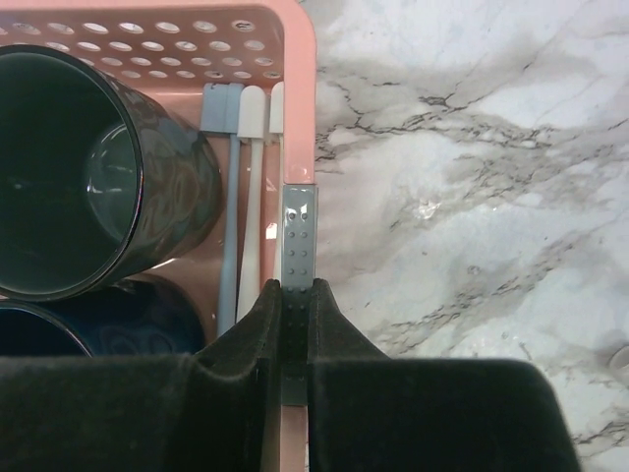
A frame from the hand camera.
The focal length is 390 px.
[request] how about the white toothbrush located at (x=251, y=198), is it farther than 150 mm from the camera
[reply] Yes.
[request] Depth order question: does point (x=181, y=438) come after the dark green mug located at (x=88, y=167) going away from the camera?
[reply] No.
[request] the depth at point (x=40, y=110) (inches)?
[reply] Approx. 6.3 in.
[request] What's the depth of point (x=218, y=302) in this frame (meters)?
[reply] Approx. 0.210 m.
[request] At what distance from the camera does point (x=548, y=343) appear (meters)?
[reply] Approx. 0.206 m.
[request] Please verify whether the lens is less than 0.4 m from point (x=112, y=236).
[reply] Yes.
